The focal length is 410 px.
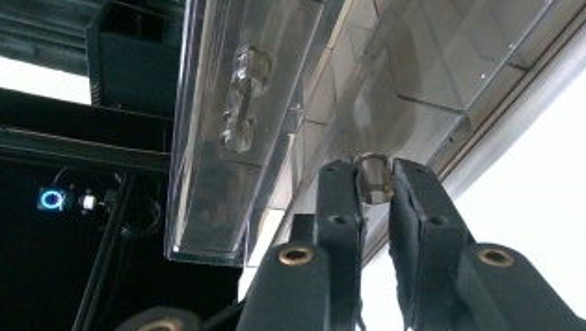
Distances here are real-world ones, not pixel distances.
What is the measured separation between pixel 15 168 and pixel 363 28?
63.60 inches

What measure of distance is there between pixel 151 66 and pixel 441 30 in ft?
4.518

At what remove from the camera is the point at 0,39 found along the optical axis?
7.167 feet

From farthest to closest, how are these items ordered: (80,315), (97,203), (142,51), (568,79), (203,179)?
(97,203) → (142,51) → (80,315) → (203,179) → (568,79)

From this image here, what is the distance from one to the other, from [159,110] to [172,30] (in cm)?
28.4

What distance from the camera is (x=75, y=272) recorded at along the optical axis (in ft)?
4.176

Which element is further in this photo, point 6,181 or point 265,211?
point 6,181

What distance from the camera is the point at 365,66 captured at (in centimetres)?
12.0

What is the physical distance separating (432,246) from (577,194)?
5.7 cm

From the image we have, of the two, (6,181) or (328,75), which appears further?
(6,181)

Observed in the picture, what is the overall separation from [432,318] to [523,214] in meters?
0.061

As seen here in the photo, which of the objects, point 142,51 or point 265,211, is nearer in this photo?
point 265,211

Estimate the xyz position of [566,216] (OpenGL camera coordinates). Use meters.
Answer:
(0.073, -0.014, -0.101)

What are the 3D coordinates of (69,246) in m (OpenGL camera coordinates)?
(-0.688, -0.251, -1.321)

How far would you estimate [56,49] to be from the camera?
2211mm

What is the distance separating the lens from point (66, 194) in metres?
1.424

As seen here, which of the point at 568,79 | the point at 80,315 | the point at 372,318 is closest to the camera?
the point at 568,79

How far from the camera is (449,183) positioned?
0.156 m

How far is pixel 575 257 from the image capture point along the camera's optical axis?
9.6cm

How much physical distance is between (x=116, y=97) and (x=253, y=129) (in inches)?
57.52

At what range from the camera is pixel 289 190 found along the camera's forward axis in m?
0.168

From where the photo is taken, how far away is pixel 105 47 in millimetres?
1325

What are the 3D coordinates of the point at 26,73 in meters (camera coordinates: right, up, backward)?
(-1.427, 0.499, -2.307)
